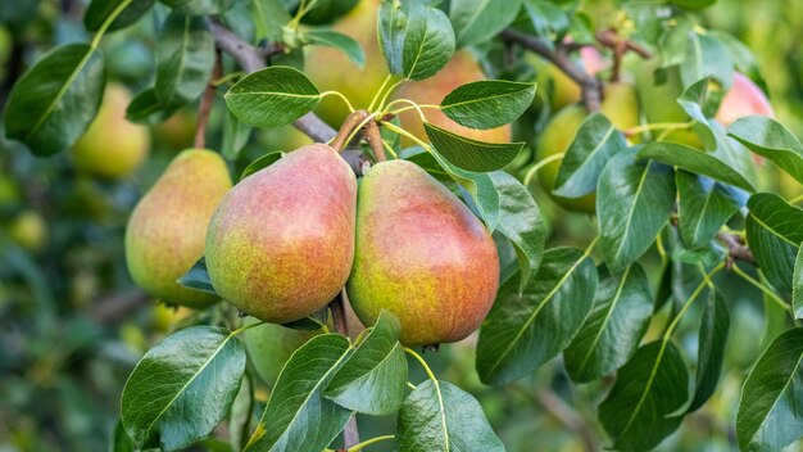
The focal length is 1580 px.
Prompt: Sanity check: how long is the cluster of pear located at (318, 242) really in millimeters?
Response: 170

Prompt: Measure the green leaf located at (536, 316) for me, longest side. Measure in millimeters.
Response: 89

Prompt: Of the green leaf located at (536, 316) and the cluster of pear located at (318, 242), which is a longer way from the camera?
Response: green leaf

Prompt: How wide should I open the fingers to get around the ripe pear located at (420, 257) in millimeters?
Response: 69

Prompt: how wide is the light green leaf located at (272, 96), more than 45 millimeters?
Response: No.

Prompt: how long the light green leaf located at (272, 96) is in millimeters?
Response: 44

